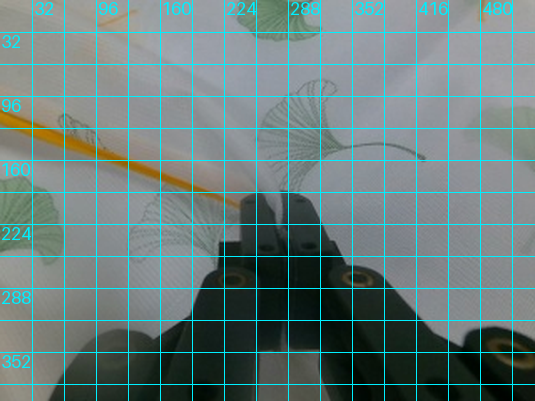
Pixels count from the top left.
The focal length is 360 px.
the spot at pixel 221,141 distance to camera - 10.9 cm
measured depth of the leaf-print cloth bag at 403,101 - 15.0 cm
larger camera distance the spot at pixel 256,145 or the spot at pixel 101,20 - The spot at pixel 101,20
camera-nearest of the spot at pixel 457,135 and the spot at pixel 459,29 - The spot at pixel 457,135
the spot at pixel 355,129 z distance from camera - 14.4 cm
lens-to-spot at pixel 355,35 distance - 16.7 cm
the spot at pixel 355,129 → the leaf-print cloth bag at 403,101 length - 2.4 cm
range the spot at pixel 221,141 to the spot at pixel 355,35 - 9.7 cm
